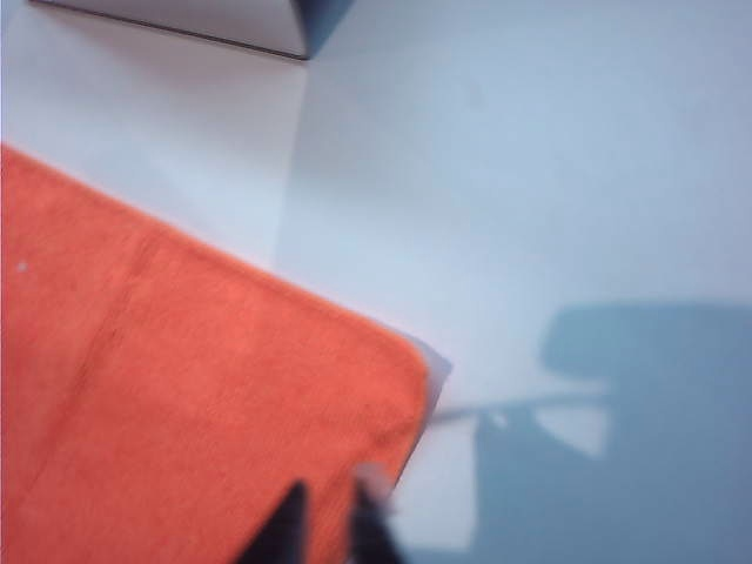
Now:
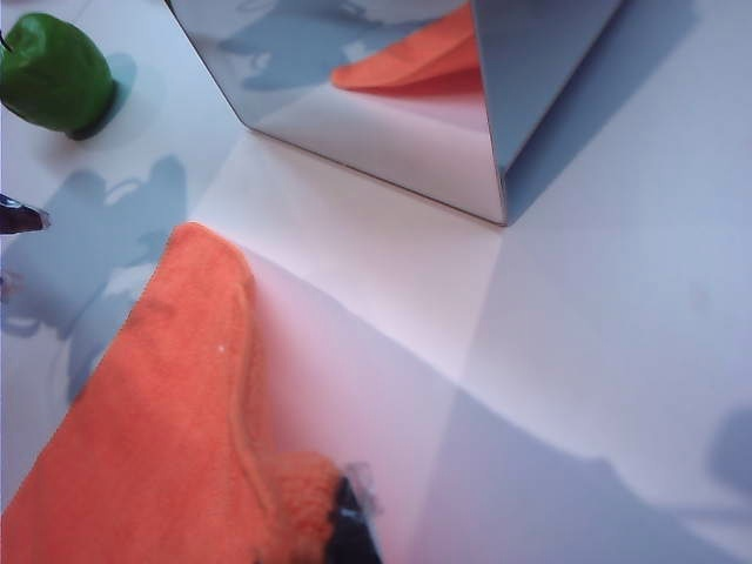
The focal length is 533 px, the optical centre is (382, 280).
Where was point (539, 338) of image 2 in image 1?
[347, 155]
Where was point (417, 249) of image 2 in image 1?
[226, 94]
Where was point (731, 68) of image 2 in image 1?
out of view
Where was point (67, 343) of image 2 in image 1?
out of view
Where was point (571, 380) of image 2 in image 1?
[377, 184]
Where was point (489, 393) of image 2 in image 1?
[309, 211]
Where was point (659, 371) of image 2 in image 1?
[446, 162]
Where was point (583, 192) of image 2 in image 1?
[372, 20]
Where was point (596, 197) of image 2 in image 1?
[383, 23]
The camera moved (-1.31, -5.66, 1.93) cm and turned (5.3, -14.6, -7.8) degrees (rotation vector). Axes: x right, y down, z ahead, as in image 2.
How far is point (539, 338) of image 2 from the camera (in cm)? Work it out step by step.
In image 1: (347, 155)
Lens distortion: small
Without the rotation = (347, 155) rotated by (-5.3, 14.6, 7.8) degrees = (497, 210)
Shift in y = 210 - 338 = -128 px
Pixels from centre = 210 - 280 = -70 px
Depth = (focal length * move down - pixels from centre * move ahead) / shift = (533 * (-5.66) - (-70) * 1.93) / (-128) = (-3016.78 - (-135.1)) / (-128) = -2881.68 / (-128) = 22.5 cm
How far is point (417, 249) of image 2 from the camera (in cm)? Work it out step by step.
In image 1: (226, 94)
Lens distortion: small
Without the rotation = (226, 94) rotated by (-5.3, 14.6, 7.8) degrees = (390, 144)
Shift in y = 144 - 249 = -105 px
Pixels from centre = 144 - 280 = -136 px
Depth = (focal length * move down - pixels from centre * move ahead) / shift = (533 * (-5.66) - (-136) * 1.93) / (-105) = (-3016.78 - (-262.48)) / (-105) = -2754.3 / (-105) = 26.2 cm
